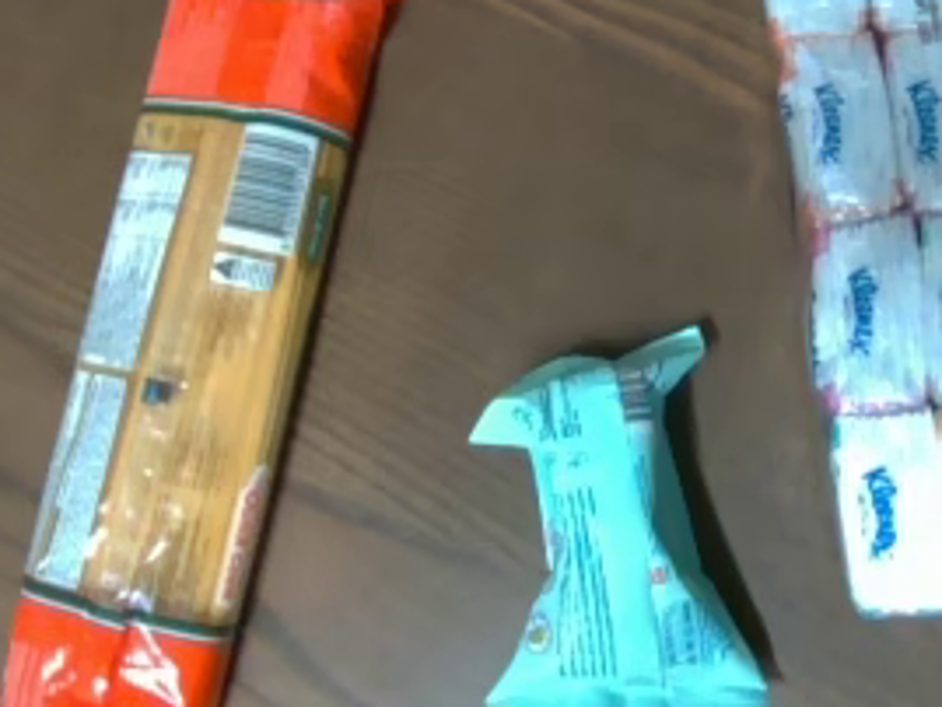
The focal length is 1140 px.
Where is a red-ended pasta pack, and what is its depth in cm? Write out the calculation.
Pixel: (201, 386)
Edges: (77, 350), (294, 404)
Span in pixels = √((294 - 77)² + (404 - 350)²) = 224 px
True span ≈ 8.2 cm
Distance from the camera = focal length · true span / span in pixels = 1140 · 8.2 / 224 = 41.7 cm
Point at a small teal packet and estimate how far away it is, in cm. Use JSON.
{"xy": [611, 544], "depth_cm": 33.9}
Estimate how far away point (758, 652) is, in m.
0.366
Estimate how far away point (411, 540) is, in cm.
40.2
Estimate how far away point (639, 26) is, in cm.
41.0
